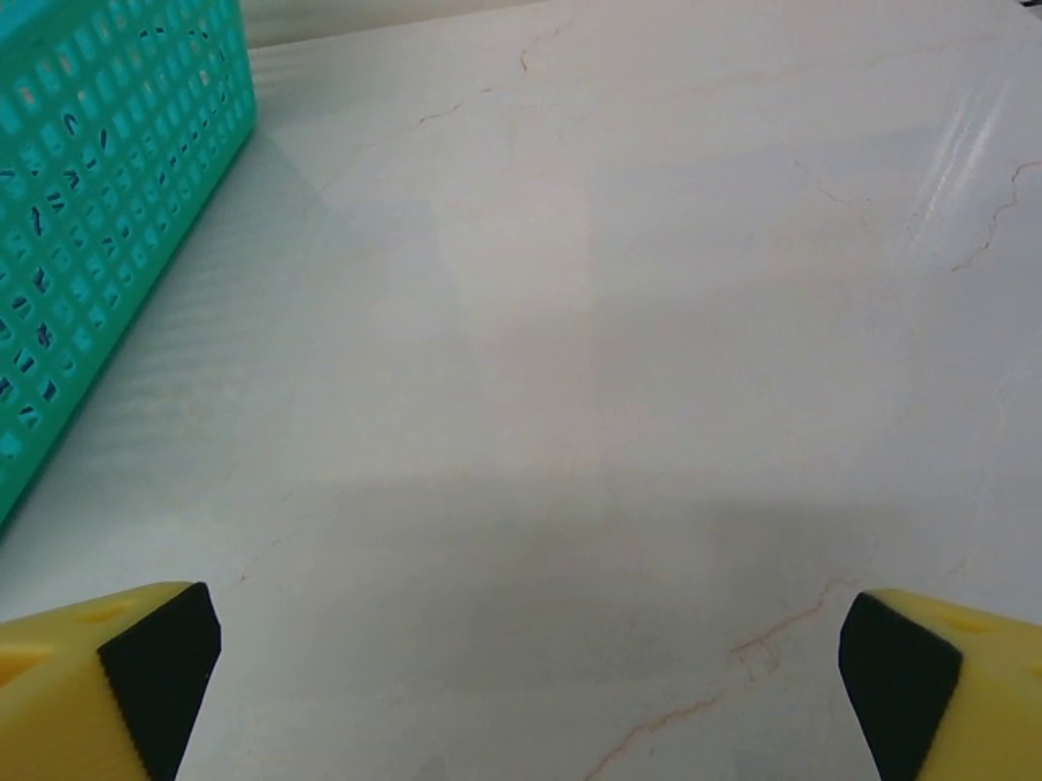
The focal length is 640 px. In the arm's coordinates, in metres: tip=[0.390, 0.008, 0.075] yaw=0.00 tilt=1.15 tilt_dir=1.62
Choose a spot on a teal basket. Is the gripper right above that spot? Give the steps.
Teal basket: at (127, 106)
Spot straight below the gripper: (558, 717)
Offset right in the picture ~ -0.135 m
Offset up in the picture ~ 0.177 m
Picture right, in the arm's axes = (cos(yaw), sin(yaw)) = (cos(0.00), sin(0.00)) = (1.000, 0.000)
Picture up, in the arm's axes = (-sin(yaw), cos(yaw)) = (0.000, 1.000)
Move = offset right * picture right + offset up * picture up = -0.135 * (1.000, 0.000) + 0.177 * (0.000, 1.000) = (-0.135, 0.177) m
Target = tip + move = (0.390, 0.008) + (-0.135, 0.177) = (0.255, 0.185) m
Length of the move = sqrt((-0.135)**2 + 0.177**2) = 0.223 m
Lined up (within 0.02 m)? 0.223 >= 0.02, so no
